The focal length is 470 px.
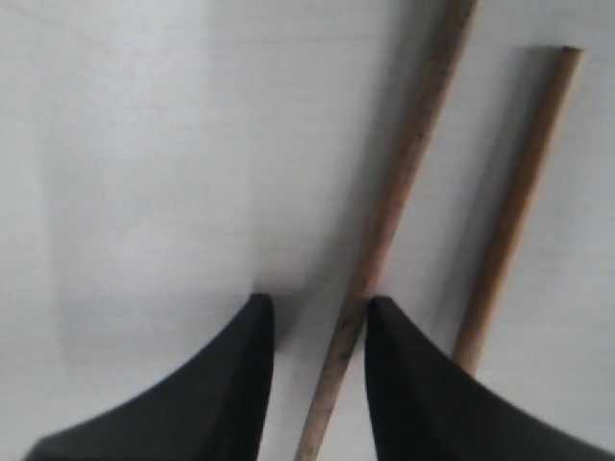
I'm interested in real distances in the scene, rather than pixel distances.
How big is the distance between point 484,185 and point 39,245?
100 millimetres

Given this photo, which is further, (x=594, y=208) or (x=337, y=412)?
(x=337, y=412)

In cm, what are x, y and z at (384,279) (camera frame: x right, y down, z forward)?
(1.9, 1.6, 11.4)

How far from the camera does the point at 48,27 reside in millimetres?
88

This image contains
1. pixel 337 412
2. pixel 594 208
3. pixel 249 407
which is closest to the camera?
pixel 249 407

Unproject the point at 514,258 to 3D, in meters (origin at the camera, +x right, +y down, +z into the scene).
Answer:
(0.049, 0.011, 0.112)

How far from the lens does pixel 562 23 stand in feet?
0.298

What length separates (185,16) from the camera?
0.088 metres

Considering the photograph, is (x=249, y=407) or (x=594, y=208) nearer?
(x=249, y=407)

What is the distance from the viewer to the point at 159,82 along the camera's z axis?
0.093 meters

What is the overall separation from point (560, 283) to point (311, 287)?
0.197ft

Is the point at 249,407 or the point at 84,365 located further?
the point at 84,365

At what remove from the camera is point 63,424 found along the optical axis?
0.431 ft

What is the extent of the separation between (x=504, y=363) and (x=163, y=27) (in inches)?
4.49

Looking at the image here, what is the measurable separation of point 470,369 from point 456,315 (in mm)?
16

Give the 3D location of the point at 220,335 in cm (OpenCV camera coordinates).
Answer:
(-1.7, 2.4, 9.3)

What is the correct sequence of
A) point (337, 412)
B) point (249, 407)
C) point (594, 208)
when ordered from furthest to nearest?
point (337, 412), point (594, 208), point (249, 407)

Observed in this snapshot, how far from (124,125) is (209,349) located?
0.048 m

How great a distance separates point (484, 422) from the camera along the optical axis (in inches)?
2.56

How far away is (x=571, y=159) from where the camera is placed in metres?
0.102

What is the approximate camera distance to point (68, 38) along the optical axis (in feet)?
0.293

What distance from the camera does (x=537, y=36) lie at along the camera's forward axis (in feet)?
0.301
